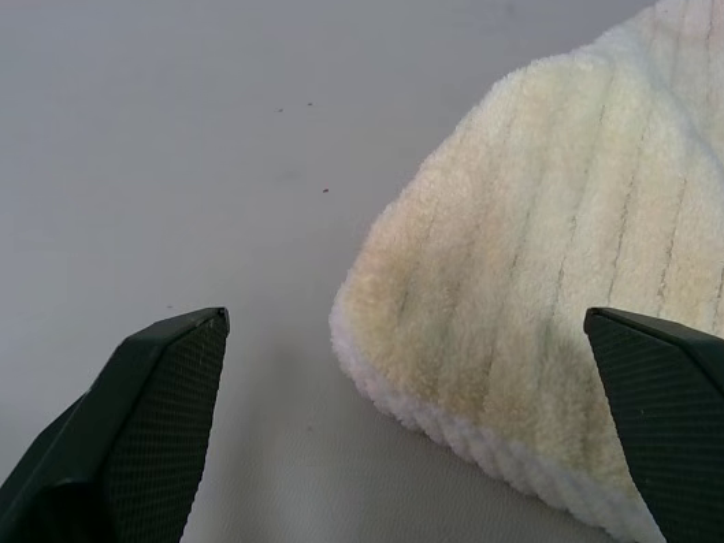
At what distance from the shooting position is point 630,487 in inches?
4.15

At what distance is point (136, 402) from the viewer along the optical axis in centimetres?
6.4

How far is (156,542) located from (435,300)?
80 millimetres

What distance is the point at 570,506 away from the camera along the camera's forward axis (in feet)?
0.37

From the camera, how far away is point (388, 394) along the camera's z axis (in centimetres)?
12.3

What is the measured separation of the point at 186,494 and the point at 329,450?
51mm

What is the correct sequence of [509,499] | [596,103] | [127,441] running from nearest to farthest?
[127,441] < [509,499] < [596,103]

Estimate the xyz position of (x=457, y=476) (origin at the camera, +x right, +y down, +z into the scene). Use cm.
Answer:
(2.2, 4.6, 12.1)

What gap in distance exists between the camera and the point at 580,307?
0.407 ft

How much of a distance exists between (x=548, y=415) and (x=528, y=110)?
87 mm

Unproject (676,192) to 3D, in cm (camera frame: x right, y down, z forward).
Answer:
(8.1, -2.0, 14.0)

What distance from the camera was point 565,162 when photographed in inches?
5.76

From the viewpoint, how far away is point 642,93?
0.16 meters

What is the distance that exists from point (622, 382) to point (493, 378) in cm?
3.1

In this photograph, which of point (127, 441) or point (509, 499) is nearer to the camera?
point (127, 441)

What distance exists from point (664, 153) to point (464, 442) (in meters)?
0.10

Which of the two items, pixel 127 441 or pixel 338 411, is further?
pixel 338 411

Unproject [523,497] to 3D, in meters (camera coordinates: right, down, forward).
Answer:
(0.035, 0.050, 0.117)

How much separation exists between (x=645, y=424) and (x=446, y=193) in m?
0.08

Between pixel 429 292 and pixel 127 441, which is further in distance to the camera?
pixel 429 292

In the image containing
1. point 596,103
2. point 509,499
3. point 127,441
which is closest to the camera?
point 127,441

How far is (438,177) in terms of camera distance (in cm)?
14.6

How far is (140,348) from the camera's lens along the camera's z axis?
0.242ft
